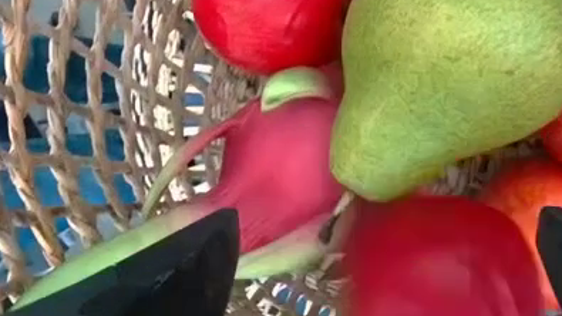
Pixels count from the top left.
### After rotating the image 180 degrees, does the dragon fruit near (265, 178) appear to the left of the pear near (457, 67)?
no

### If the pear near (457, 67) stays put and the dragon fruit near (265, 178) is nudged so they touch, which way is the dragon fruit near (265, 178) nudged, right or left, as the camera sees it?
right

